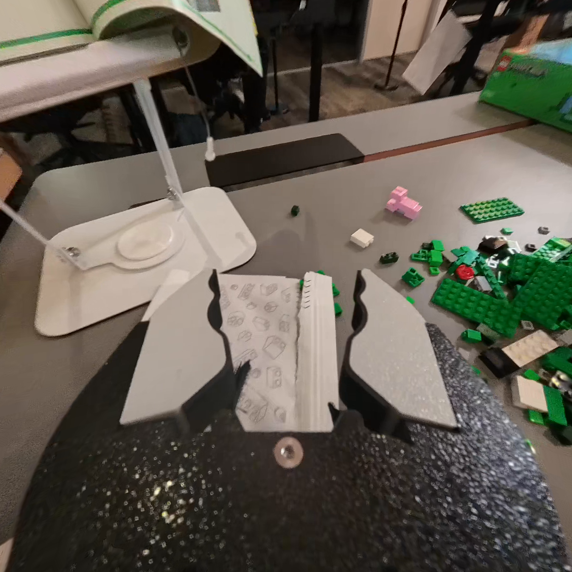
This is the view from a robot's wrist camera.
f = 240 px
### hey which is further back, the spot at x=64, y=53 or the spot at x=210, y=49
Farther: the spot at x=210, y=49

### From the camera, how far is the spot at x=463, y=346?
The spot at x=463, y=346 sits about 20.2 cm away.

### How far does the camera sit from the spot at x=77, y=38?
About 15.4 cm.

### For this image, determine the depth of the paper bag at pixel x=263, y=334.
Close to 20.7 cm.

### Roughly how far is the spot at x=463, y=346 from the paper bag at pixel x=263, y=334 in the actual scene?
Close to 17.0 cm.

